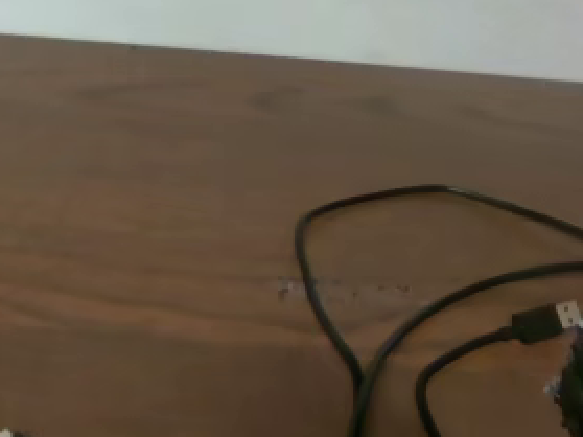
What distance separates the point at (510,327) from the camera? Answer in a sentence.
The point at (510,327) lies at roughly 14.2 inches from the camera.

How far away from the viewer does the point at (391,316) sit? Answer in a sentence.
Relative to the camera, the point at (391,316) sits at a depth of 14.1 inches.

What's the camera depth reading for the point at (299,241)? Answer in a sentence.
The estimated depth of the point at (299,241) from the camera is 15.6 inches.

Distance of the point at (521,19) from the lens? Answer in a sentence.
In camera coordinates, the point at (521,19) has a depth of 23.1 inches.

